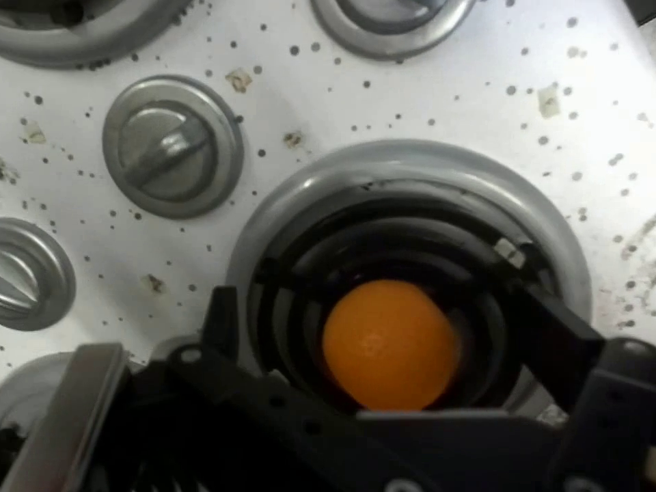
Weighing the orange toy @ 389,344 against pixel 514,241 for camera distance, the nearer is the orange toy @ 389,344.
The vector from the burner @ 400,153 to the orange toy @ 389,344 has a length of 6.9 cm.
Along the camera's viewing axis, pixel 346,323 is 16.4 cm out.
